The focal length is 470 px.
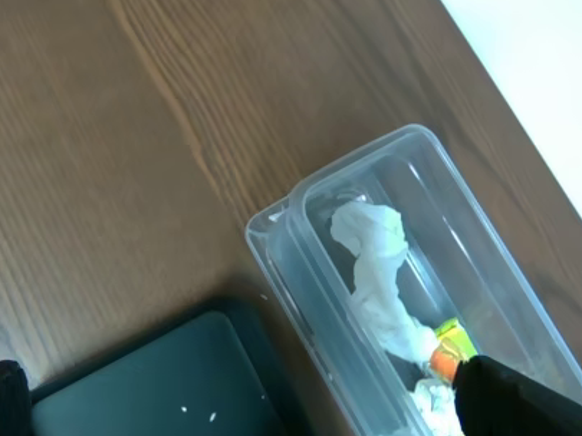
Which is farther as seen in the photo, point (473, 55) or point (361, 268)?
point (473, 55)

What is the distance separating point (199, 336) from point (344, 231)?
15.2 centimetres

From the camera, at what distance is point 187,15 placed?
431 millimetres

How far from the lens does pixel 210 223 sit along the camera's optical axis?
0.39m

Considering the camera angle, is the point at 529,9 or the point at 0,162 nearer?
the point at 0,162

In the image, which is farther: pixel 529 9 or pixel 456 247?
pixel 529 9

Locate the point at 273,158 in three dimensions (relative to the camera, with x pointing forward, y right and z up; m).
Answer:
(0.425, -0.017, 0.054)

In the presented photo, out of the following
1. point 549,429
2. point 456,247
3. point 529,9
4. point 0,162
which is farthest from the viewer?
point 529,9

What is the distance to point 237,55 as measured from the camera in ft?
1.44

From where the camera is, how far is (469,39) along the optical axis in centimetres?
55.5

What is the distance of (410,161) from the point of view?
1.250 feet

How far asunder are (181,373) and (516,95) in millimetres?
460

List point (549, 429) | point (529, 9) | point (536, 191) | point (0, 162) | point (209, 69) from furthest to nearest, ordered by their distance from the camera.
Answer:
point (536, 191)
point (529, 9)
point (209, 69)
point (0, 162)
point (549, 429)

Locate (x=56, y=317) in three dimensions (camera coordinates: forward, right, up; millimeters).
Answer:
(325, -172, -74)

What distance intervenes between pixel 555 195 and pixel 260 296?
1.181 feet

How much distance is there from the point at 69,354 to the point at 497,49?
0.52 m

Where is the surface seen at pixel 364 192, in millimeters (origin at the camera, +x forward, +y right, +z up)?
(426, 64, 22)

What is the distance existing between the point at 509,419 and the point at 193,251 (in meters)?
0.32

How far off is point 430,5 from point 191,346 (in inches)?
18.06

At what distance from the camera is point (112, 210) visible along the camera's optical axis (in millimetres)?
360

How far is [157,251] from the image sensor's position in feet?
1.20

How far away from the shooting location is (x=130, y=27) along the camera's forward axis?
1.332 feet

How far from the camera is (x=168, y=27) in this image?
1.378ft
